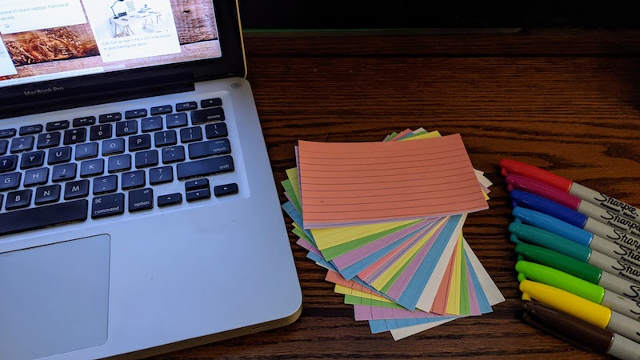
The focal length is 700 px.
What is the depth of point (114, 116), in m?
0.529
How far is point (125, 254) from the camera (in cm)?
46.0
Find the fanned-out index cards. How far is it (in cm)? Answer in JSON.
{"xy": [393, 228], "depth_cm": 48.8}
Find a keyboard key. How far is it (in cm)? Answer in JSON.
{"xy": [205, 167], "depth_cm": 49.6}
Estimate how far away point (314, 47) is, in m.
0.637
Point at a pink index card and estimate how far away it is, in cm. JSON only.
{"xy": [386, 182], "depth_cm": 50.9}
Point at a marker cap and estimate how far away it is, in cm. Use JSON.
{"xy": [566, 302], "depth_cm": 44.3}
